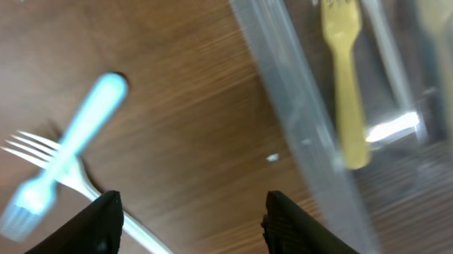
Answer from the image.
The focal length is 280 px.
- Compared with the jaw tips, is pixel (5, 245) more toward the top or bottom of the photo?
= Bottom
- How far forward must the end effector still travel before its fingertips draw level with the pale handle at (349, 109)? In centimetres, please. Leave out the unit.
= 14.6
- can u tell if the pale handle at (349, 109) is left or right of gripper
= right
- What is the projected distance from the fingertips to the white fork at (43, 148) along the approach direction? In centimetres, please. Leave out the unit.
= 11.9
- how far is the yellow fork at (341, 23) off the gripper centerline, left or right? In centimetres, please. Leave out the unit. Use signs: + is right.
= +11.7
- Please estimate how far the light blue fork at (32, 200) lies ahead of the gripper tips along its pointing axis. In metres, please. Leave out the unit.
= 0.107
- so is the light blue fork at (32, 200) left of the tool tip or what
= Yes
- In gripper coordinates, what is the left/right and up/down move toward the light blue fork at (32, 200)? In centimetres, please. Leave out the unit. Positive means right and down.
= -13.8, +10.6
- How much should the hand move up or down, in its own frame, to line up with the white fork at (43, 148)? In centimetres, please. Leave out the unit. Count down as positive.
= +6.2
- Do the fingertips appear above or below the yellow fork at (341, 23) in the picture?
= Below
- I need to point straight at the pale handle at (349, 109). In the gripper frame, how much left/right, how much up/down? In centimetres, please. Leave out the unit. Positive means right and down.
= +13.3, +3.8
